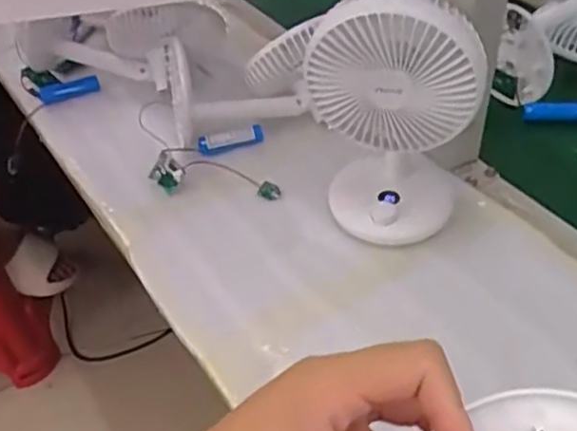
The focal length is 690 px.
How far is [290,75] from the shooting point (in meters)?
0.712

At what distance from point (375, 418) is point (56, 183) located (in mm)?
1063

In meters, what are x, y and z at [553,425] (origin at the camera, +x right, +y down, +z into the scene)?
(0.098, 0.078, 0.254)

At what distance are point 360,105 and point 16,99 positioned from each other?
1.758 feet

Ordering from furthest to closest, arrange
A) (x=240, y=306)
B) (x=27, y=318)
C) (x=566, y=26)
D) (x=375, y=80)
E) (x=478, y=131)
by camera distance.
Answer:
(x=27, y=318) → (x=566, y=26) → (x=478, y=131) → (x=240, y=306) → (x=375, y=80)

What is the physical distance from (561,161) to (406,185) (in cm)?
26.0

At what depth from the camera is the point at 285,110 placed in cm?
72.5

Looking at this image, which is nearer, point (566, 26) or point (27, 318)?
point (566, 26)

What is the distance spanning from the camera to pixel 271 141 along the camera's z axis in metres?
0.720

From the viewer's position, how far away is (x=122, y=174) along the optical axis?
2.597ft

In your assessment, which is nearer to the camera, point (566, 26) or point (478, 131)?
point (478, 131)

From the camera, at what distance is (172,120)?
720 millimetres

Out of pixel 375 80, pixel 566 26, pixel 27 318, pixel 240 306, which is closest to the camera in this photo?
pixel 375 80

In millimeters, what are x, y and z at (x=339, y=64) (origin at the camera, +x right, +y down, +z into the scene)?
(37, -110, 502)

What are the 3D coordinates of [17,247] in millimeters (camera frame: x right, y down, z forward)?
(-559, 66, 1427)

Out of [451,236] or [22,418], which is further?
[22,418]

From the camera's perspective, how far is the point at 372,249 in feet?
1.979

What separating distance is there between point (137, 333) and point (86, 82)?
0.834 metres

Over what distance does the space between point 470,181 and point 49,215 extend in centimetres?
93.9

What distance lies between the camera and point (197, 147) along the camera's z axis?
0.718 metres

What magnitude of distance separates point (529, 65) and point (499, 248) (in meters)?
0.250

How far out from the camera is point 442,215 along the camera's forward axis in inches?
24.19

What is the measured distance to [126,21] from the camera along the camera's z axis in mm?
796
